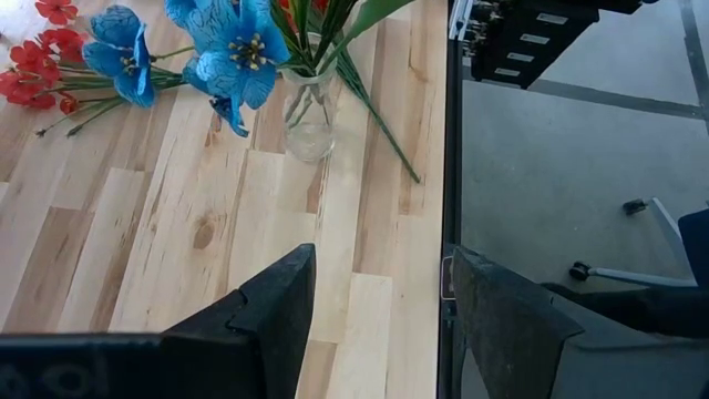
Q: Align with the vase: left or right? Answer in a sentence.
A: To grasp the vase, the jaws have to slide left.
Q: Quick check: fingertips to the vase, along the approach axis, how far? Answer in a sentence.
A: Along the tool axis, the vase sits beyond the tool tip by 0.325m.
